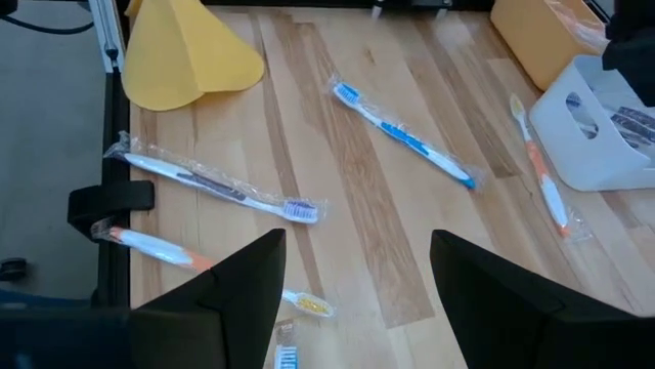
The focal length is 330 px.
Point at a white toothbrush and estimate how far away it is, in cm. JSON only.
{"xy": [299, 211], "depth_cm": 28.9}
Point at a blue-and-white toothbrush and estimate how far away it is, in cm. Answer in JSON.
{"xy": [349, 95], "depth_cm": 36.2}
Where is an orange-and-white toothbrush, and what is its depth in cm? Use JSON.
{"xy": [549, 189], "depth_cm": 36.7}
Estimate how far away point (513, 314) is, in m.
0.066
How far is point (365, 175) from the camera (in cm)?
33.4
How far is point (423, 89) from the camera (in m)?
0.412
